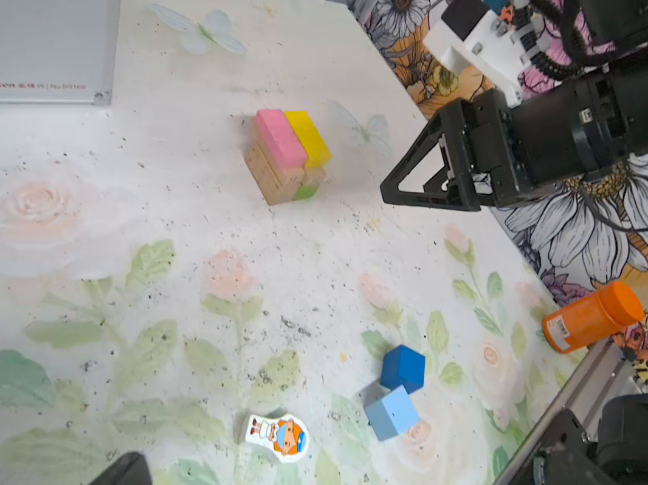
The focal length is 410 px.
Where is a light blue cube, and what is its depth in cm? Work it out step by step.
Location: (392, 414)
Opposite edges: (371, 426), (412, 403)
Span in the image = √((412 - 371)² + (426 - 403)²) = 47 px
Physical span ≈ 4.0 cm
Depth = focal length · physical span / span in the image = 410 · 4.0 / 47 = 34.9 cm
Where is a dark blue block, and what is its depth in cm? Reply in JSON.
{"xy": [405, 364], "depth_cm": 38.1}
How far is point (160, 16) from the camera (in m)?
0.498
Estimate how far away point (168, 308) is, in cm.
32.7
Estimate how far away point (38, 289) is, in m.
0.288
